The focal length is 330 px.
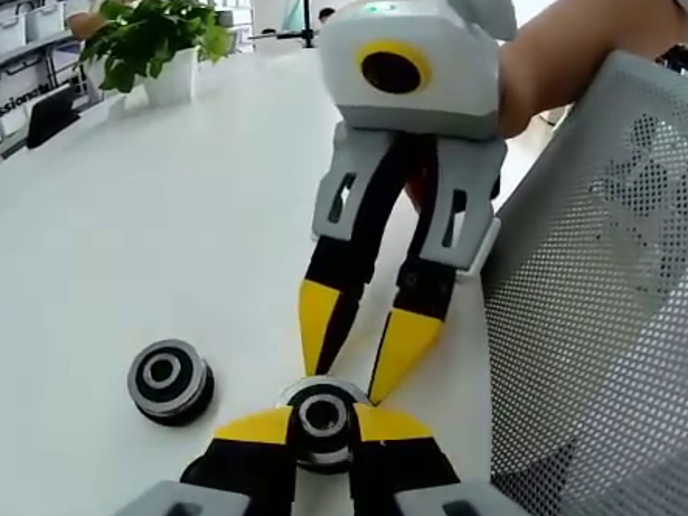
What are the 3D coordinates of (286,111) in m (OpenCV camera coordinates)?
(-0.094, -0.241, 0.498)

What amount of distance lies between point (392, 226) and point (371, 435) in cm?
18.6

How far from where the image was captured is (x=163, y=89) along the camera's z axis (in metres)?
0.61

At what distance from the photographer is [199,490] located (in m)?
0.05

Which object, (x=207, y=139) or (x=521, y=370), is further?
(x=207, y=139)

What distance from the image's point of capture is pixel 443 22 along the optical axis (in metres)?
0.09

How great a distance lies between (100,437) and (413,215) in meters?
0.27

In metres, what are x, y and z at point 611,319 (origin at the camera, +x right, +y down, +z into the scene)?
(0.139, 0.031, 0.127)

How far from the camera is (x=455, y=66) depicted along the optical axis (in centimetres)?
10.0

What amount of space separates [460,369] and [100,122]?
934 millimetres

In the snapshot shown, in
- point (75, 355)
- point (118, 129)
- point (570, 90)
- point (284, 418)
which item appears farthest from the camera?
point (118, 129)

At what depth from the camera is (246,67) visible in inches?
39.49

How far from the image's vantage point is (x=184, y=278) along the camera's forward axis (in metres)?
0.20

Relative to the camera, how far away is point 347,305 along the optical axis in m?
0.15

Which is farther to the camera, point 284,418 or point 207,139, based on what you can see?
point 207,139

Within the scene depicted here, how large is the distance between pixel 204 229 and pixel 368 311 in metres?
0.15

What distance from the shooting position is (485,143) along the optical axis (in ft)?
0.44
